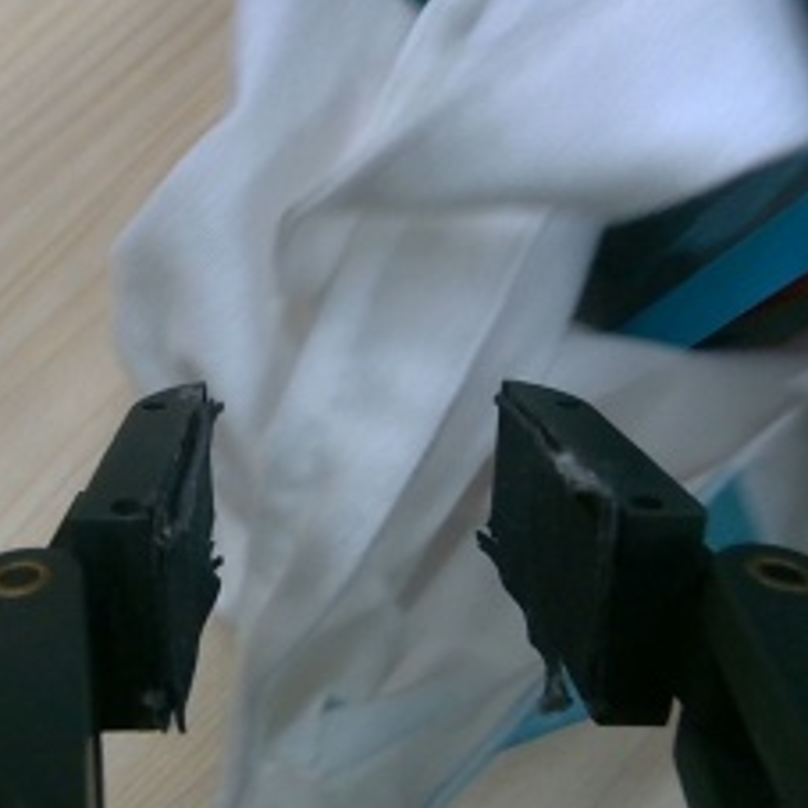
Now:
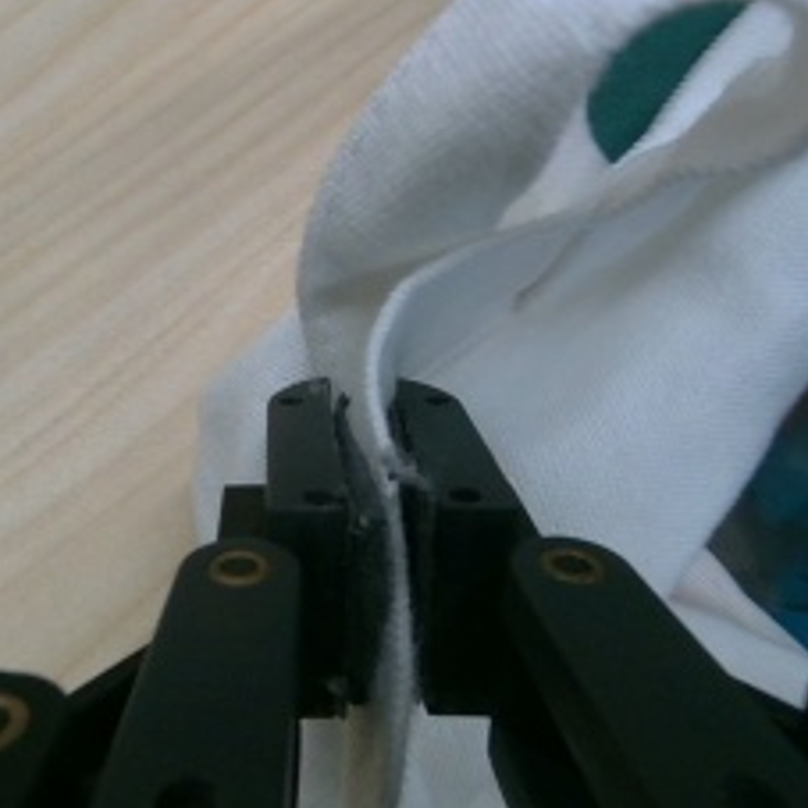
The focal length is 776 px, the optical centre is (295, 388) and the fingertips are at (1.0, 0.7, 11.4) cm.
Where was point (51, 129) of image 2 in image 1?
out of view
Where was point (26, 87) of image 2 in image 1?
out of view
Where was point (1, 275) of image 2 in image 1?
out of view
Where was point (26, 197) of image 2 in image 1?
out of view
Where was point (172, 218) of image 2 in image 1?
[72, 133]
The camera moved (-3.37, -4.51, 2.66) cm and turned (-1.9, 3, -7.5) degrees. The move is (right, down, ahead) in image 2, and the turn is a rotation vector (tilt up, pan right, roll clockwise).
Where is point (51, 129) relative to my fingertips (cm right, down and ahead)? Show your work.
Match in image 1: out of view, so can't triangulate
Depth by eye ≈ 17.8 cm
Right of the camera = (x - centre x) * depth / focal length = (51 - 295) * 17.8 / 776 = -5.6 cm
Down from the camera = (y - centre y) * depth / focal length = (129 - 388) * 17.8 / 776 = -5.9 cm
From the fingertips = (right, down, depth) - fingertips = (-5.6, -5.9, 17.8) - (1.0, 0.7, 11.4) = (-6.6, -6.6, 6.4) cm
Between the fingers? no
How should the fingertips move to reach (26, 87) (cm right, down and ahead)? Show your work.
Match in image 1: out of view, so can't triangulate
Depth by eye ≈ 17.9 cm
Right of the camera = (x - centre x) * depth / focal length = (26 - 295) * 17.9 / 776 = -6.2 cm
Down from the camera = (y - centre y) * depth / focal length = (87 - 388) * 17.9 / 776 = -6.9 cm
From the fingertips = (right, down, depth) - fingertips = (-6.2, -6.9, 17.9) - (1.0, 0.7, 11.4) = (-7.2, -7.6, 6.5) cm
Between the fingers? no
